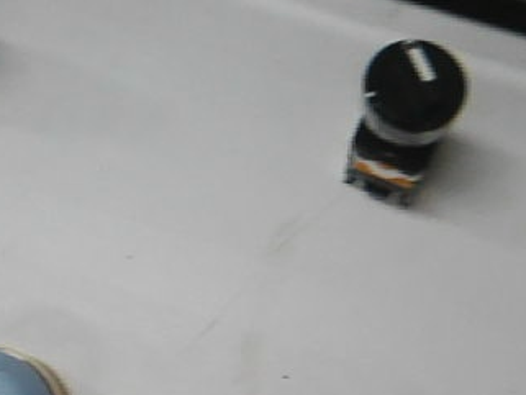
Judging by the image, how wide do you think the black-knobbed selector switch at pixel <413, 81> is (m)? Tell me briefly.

The estimated width of the black-knobbed selector switch at pixel <413, 81> is 0.030 meters.

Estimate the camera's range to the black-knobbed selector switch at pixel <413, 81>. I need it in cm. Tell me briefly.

The camera sees the black-knobbed selector switch at pixel <413, 81> at a depth of 27.1 centimeters.

